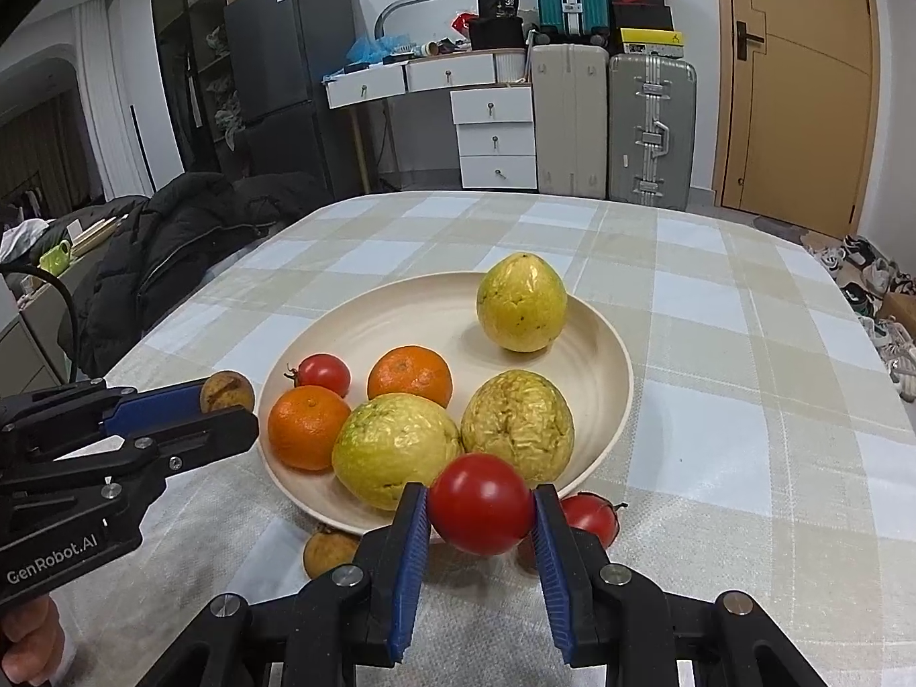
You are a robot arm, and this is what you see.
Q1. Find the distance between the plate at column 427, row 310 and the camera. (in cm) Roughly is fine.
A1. Its depth is about 31 centimeters.

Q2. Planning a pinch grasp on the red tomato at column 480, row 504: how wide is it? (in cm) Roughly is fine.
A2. Around 3 centimeters across.

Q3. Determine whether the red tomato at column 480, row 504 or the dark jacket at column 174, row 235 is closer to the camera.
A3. It's the red tomato.

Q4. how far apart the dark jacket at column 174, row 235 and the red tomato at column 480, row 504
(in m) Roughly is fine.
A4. Estimated: 0.93 meters.

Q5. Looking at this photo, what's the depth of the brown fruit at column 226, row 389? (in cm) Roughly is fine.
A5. It's about 17 centimeters away.

